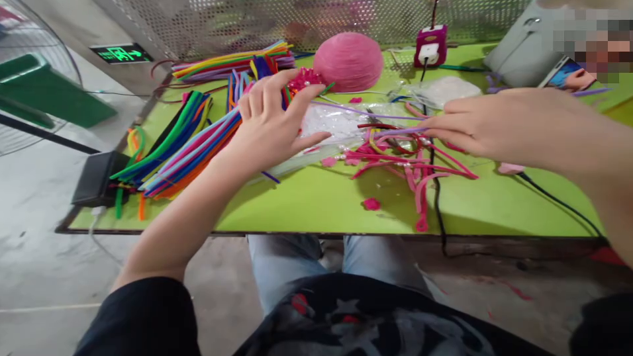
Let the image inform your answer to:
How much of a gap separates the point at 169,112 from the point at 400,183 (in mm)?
572

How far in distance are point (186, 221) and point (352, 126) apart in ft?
1.104

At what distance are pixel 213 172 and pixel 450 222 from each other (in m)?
0.326

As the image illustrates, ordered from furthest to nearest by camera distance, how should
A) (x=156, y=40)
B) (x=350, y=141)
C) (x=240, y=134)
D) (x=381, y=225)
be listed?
1. (x=156, y=40)
2. (x=350, y=141)
3. (x=381, y=225)
4. (x=240, y=134)

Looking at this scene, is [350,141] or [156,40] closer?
[350,141]

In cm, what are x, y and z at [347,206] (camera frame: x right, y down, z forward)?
(4.9, 5.8, 32.9)

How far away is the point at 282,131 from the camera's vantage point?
0.228m

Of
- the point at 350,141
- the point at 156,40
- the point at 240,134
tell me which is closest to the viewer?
the point at 240,134

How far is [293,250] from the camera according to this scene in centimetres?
60.1

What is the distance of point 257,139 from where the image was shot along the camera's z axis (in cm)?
22.4

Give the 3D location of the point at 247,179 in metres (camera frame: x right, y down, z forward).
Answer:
(-0.080, 0.001, 0.240)

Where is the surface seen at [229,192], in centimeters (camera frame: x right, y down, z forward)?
(-9.9, 2.1, 23.7)

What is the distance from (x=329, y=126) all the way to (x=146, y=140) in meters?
0.405

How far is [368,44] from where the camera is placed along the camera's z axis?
389 mm

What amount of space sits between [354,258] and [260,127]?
1.675 ft

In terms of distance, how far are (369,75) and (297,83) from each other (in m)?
0.155

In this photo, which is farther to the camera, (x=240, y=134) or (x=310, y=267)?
(x=310, y=267)

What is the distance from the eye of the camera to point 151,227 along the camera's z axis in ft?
0.808

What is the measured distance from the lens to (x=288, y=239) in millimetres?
635

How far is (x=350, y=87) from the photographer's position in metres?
0.438

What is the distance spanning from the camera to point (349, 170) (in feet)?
1.185

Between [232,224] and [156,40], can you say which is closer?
[232,224]

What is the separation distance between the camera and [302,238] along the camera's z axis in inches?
30.40
